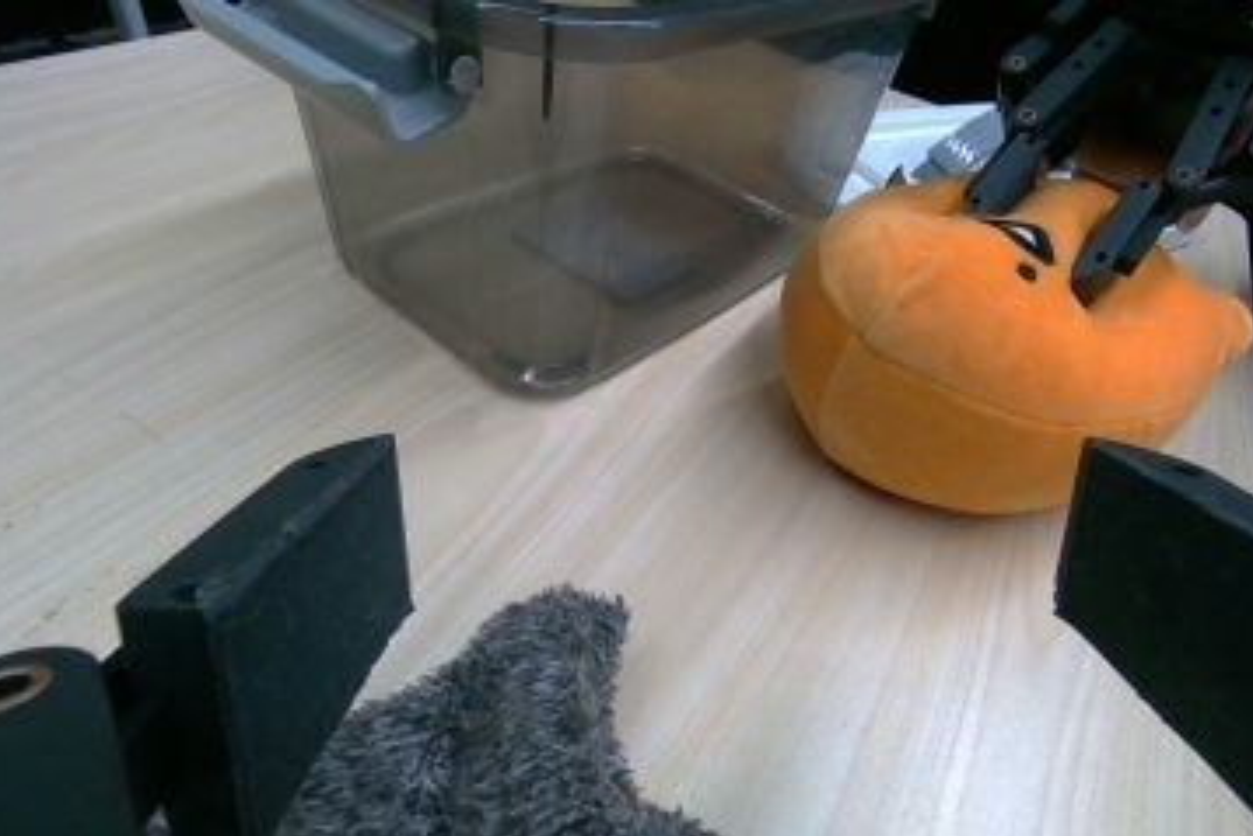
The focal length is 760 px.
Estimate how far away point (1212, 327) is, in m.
0.229
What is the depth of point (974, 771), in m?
0.188
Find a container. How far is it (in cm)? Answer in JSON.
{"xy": [586, 155], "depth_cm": 19.8}
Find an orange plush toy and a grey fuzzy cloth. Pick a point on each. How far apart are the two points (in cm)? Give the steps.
Orange plush toy: at (957, 372), depth ≈ 20.6 cm
Grey fuzzy cloth: at (481, 757), depth ≈ 14.3 cm
Gap in the image plane ≈ 13.8 cm
Depth gap = 20.6 - 14.3 = 6.3 cm
Straight-line distance = sqrt(gap in the image plane^2 + depth gap^2) = sqrt(13.8^2 + 6.3^2) = 15.2 cm
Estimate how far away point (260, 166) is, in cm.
34.8
